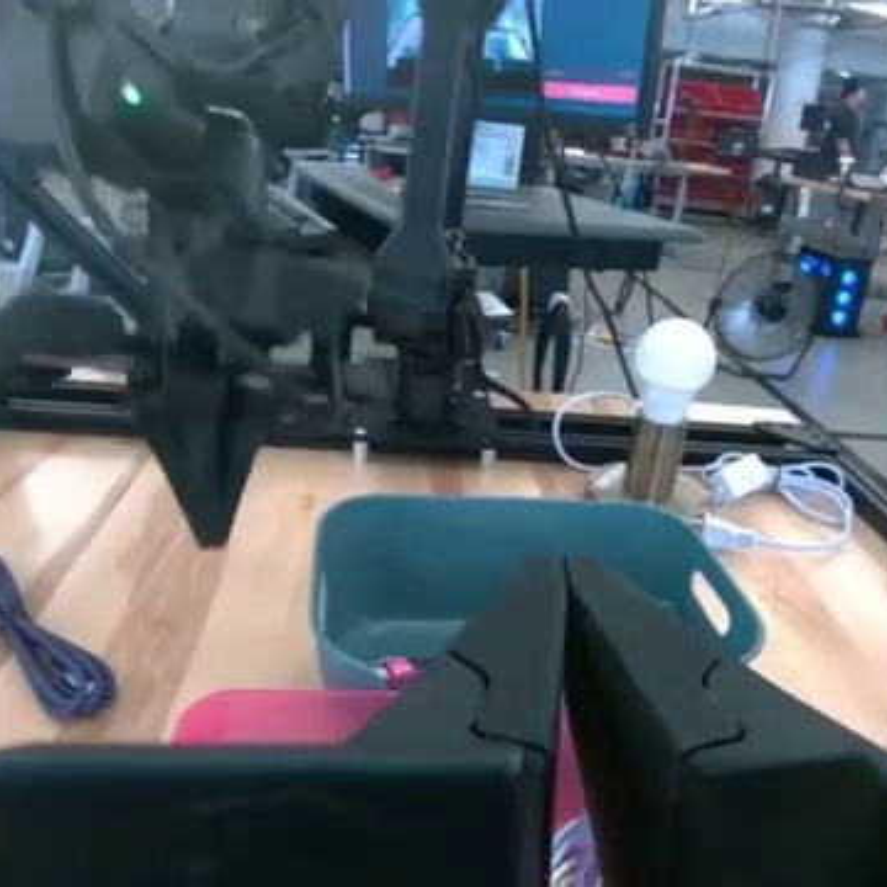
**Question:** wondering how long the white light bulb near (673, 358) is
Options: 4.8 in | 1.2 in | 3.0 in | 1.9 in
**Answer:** 3.0 in

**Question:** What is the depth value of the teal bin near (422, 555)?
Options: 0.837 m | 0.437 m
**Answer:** 0.437 m

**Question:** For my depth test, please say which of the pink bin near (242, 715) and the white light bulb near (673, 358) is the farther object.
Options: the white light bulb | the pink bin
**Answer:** the white light bulb

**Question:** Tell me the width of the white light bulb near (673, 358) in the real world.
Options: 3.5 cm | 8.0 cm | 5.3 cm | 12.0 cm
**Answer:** 5.3 cm

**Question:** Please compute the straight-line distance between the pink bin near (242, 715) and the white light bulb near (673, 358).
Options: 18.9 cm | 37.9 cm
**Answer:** 37.9 cm

